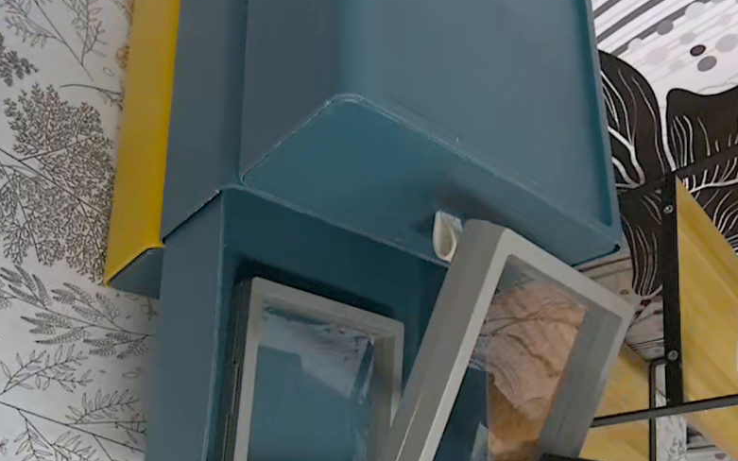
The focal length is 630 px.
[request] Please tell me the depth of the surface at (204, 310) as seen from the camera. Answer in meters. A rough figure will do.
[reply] 0.27
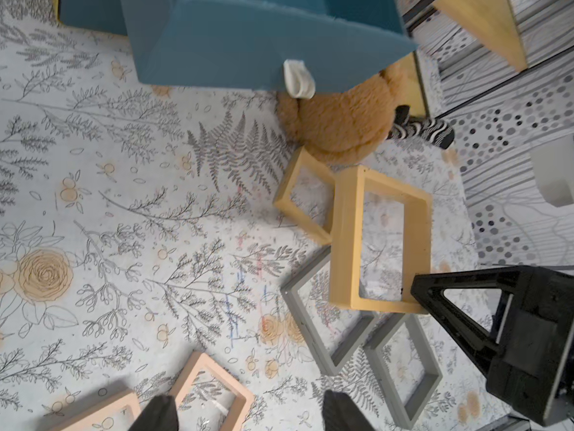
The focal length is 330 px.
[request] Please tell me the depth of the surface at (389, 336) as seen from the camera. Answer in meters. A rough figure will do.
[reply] 0.46
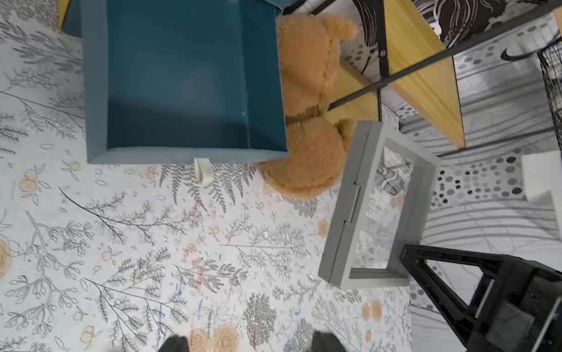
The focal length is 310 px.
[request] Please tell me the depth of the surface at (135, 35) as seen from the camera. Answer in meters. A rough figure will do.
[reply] 0.27
